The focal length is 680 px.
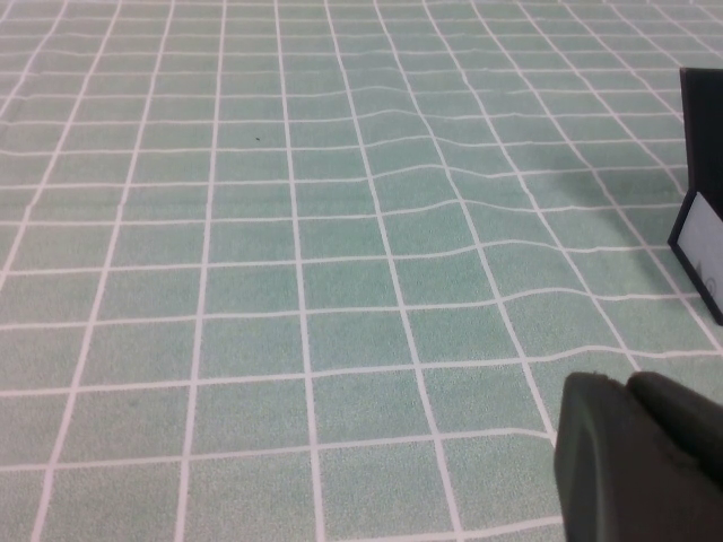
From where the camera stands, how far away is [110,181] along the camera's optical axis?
413 millimetres

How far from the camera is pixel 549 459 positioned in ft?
0.89

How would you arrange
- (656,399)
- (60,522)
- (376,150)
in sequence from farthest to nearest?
(376,150) → (60,522) → (656,399)

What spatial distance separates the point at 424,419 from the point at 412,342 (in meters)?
0.04

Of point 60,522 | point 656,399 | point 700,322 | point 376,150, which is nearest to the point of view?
point 656,399

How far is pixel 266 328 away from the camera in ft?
1.05

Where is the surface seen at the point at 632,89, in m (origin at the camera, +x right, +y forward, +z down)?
(0.205, 0.512, -0.142)

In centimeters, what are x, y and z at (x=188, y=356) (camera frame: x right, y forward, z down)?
(-7.6, 30.7, 3.4)

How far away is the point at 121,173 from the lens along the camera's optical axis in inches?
16.51

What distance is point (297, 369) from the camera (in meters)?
0.30

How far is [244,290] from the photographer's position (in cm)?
34.0

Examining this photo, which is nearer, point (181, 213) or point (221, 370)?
point (221, 370)

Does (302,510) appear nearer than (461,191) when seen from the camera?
Yes

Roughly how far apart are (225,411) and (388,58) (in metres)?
0.36

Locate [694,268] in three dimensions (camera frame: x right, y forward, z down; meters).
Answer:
(0.172, 0.350, -0.006)

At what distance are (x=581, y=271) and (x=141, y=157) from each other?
10.79 inches

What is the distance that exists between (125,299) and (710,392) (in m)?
0.27

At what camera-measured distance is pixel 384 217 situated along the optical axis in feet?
1.27

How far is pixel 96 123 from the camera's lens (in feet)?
1.52

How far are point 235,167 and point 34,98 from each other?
0.576 ft

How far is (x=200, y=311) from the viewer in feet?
1.08

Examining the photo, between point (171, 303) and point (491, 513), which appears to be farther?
point (171, 303)

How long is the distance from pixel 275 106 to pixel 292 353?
0.791ft
